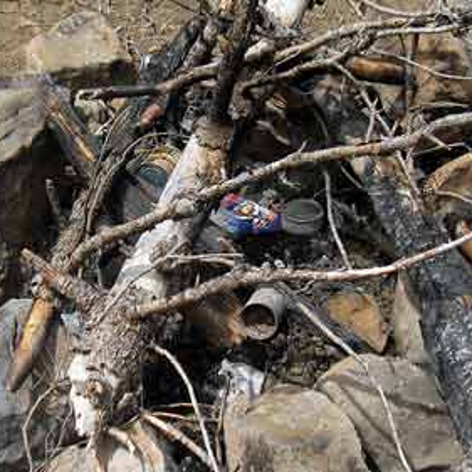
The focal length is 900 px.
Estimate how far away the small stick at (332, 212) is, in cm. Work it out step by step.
Edges: (324, 168), (347, 269)
Actual size ≈ 36.4 cm
Apparent size = √((347 − 324)² + (269 − 168)²) = 104 px
Depth = focal length × actual size ÷ apparent size = 900 × 36.4 ÷ 104 = 315.0 cm
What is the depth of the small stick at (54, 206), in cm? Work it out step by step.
Edges: (47, 178), (63, 226)
Actual size ≈ 18.7 cm
Apparent size = √((63 − 47)² + (226 − 178)²) = 51 px
Depth = focal length × actual size ÷ apparent size = 900 × 18.7 ÷ 51 = 330.0 cm
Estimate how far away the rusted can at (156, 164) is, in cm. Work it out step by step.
Edges: (168, 147), (149, 183)
Actual size ≈ 15.7 cm
Apparent size = √((168 − 149)² + (183 − 147)²) = 41 px
Depth = focal length × actual size ÷ apparent size = 900 × 15.7 ÷ 41 = 344.6 cm
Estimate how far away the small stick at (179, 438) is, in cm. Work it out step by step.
Edges: (143, 412), (210, 461)
Actual size ≈ 24.9 cm
Apparent size = √((210 − 143)² + (461 − 412)²) = 83 px
Depth = focal length × actual size ÷ apparent size = 900 × 24.9 ÷ 83 = 270.0 cm
